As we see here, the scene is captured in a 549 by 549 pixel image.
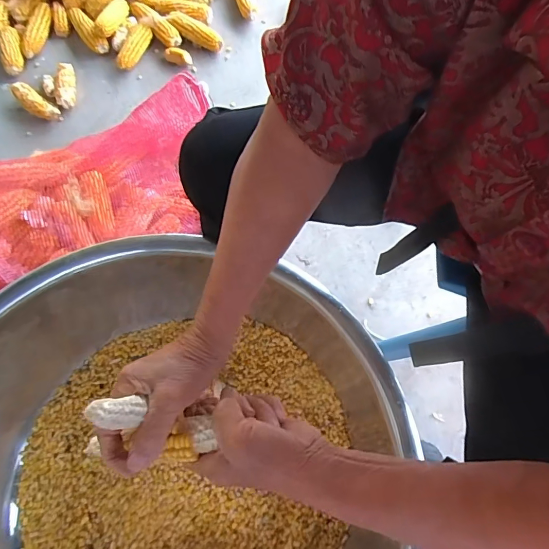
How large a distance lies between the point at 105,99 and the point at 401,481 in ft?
3.382

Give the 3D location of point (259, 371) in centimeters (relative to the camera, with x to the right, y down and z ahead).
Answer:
(-2.6, 17.1, 72.1)

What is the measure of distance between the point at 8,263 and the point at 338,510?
667mm

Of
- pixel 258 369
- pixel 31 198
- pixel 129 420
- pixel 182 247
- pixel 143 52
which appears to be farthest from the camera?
pixel 143 52

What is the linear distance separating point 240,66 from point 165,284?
621 millimetres

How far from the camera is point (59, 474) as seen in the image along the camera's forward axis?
2.321ft

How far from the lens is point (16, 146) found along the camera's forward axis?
94.4 centimetres

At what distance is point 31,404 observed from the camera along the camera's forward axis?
2.373ft

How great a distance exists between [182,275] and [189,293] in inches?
2.41

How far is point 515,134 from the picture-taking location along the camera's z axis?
20.9 centimetres

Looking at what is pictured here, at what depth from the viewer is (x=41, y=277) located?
2.080ft

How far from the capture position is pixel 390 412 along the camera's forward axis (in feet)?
1.824

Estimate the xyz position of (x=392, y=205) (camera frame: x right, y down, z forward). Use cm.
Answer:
(12.9, -7.6, 43.6)

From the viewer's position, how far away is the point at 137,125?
32.31 inches

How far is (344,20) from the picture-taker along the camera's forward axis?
234 millimetres

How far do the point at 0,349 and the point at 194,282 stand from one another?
0.323 metres

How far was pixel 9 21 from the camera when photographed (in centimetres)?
102.2

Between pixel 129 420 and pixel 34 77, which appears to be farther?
pixel 34 77

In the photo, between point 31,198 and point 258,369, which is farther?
point 31,198

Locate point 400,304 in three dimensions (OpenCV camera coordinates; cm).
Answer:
(25.9, 6.2, 82.6)

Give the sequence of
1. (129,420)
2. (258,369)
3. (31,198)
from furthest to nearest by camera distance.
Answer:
(31,198) → (258,369) → (129,420)

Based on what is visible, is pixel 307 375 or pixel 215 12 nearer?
pixel 307 375

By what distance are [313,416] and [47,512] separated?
46.9 centimetres
